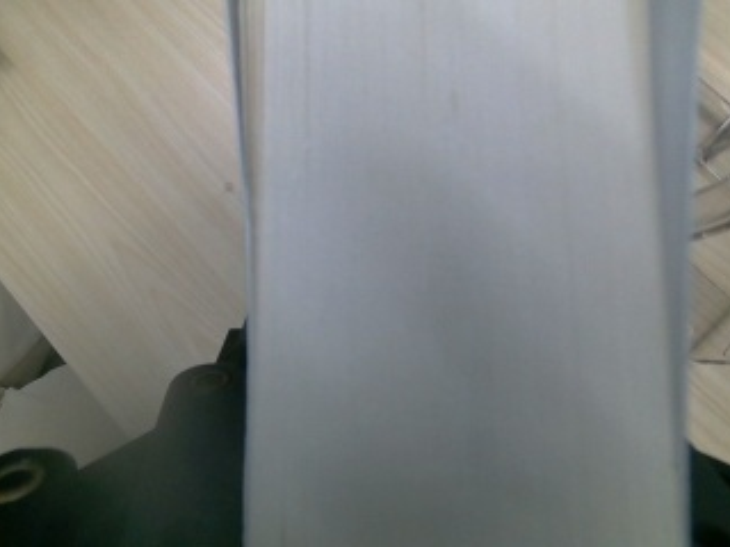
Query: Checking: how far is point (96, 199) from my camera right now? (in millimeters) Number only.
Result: 318
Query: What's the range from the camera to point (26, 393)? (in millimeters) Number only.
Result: 406
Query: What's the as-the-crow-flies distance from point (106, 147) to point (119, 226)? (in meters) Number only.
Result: 0.057
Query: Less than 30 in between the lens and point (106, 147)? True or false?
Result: True
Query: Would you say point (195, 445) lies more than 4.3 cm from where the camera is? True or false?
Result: True
